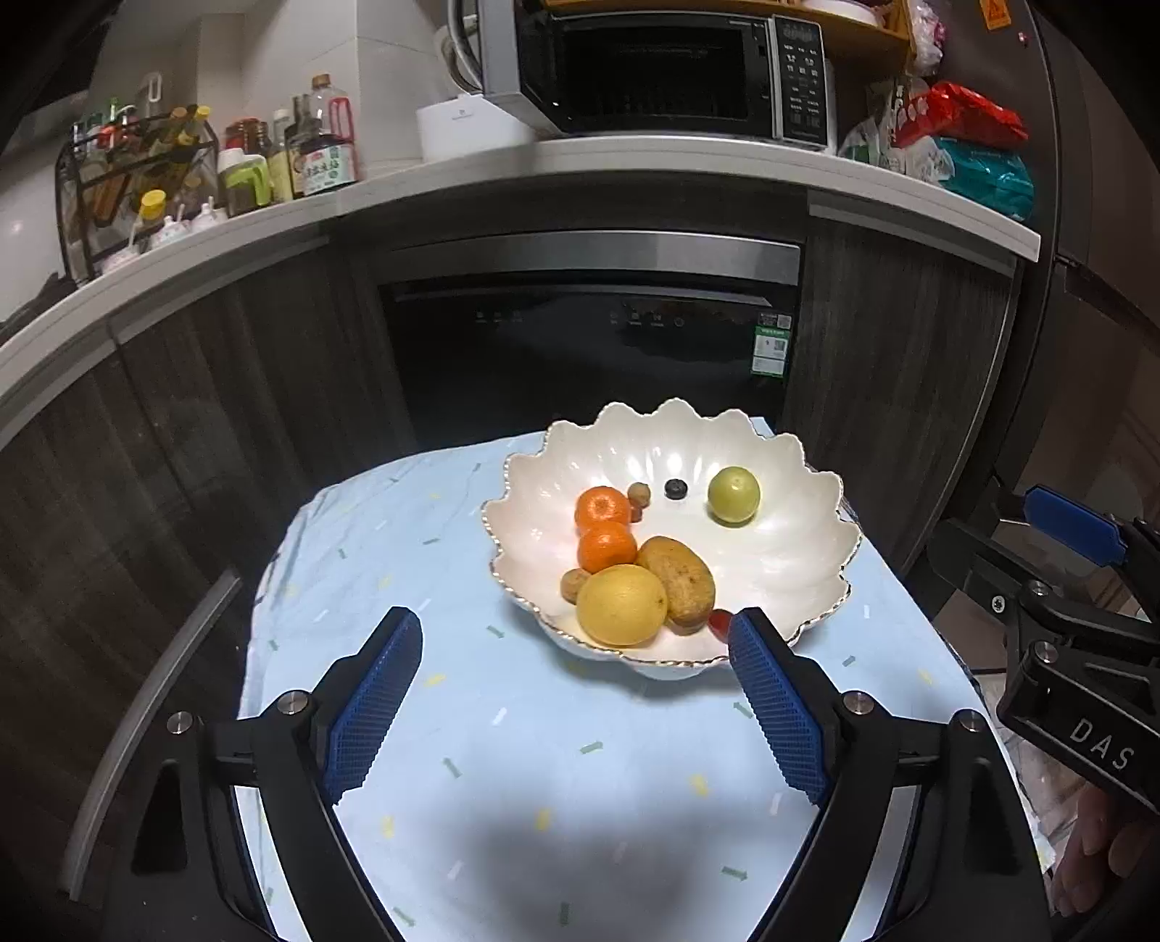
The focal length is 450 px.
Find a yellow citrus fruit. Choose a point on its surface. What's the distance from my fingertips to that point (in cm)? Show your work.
Where the fingertips would meet: at (573, 608), depth ≈ 13.1 cm
Yellow citrus fruit: at (622, 606), depth ≈ 26.5 cm
Ahead = object depth − fingertip depth = 26.5 − 13.1 = 13.4 cm
Right of the fingertips ≈ 3.0 cm
Down from the fingertips ≈ 3.5 cm
Distance = √(ahead² + right² + down²) = √(13.4² + 3.0² + 3.5²) = 14.2 cm
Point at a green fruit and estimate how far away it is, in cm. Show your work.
Location: (734, 492)
Opposite edges: (734, 466), (734, 523)
Size in pixels = 523 − 466 = 57 px
Actual size ≈ 4.9 cm
Depth = focal length × actual size ÷ size in pixels = 450 × 4.9 ÷ 57 = 38.7 cm
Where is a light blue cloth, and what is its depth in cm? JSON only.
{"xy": [541, 793], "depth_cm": 22.3}
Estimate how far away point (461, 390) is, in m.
0.673
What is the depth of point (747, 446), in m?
0.400
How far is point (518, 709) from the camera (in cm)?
27.0
